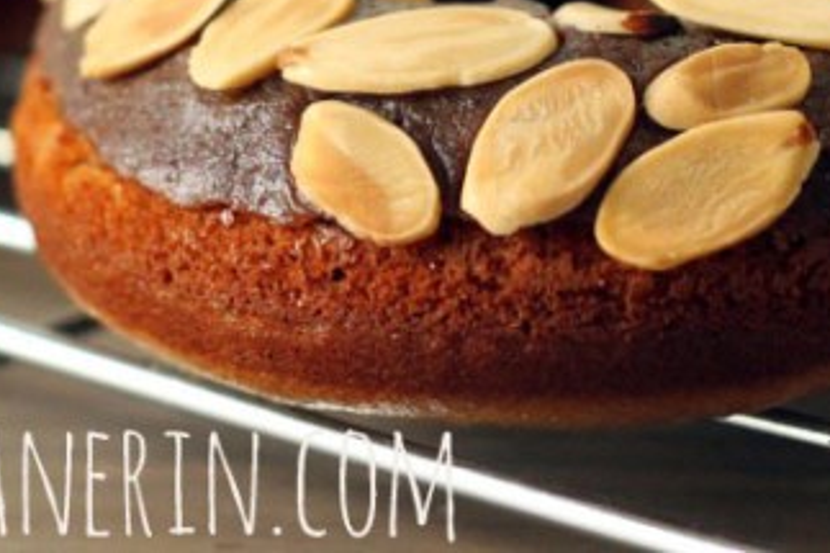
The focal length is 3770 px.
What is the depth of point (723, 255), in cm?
26.4
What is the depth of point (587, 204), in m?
0.265
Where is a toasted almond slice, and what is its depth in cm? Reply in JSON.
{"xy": [422, 50], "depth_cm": 27.3}
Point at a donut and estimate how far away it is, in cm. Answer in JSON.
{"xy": [561, 124], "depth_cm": 26.6}
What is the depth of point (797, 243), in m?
0.266
